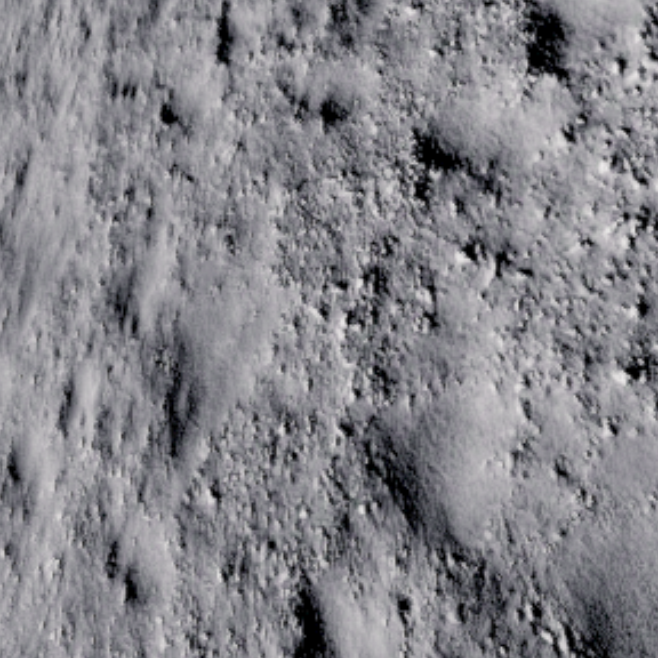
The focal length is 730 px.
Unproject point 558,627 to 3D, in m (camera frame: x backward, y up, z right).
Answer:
(-3.72, -1.41, 1.12)

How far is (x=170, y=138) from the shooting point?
25.8 feet

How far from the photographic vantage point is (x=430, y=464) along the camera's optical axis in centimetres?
446

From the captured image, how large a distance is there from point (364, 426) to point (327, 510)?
0.59 m

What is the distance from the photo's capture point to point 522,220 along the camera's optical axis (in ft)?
14.4

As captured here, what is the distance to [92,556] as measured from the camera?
670 centimetres

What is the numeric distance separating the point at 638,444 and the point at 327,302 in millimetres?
2491

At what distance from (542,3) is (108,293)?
524 centimetres

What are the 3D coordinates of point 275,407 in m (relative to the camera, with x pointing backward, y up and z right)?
(-5.55, -0.54, -0.38)

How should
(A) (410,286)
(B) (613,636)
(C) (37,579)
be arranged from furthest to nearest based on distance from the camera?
(C) (37,579)
(A) (410,286)
(B) (613,636)

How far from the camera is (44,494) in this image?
7.60m

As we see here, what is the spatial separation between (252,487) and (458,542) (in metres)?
1.81

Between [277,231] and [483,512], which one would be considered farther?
[277,231]

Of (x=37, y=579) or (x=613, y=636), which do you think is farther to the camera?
(x=37, y=579)

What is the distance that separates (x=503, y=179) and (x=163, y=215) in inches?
160

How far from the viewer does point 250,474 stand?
5.56 m

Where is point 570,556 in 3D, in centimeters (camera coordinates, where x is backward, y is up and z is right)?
(-375, -109, 121)

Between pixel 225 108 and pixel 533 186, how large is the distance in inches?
154

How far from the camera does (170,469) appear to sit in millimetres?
6254

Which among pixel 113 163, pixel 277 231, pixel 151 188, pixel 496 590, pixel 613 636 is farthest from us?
pixel 113 163

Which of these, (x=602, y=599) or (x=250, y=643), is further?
(x=250, y=643)

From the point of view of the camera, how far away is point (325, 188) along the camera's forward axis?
5.80m

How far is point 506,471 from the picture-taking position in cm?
410
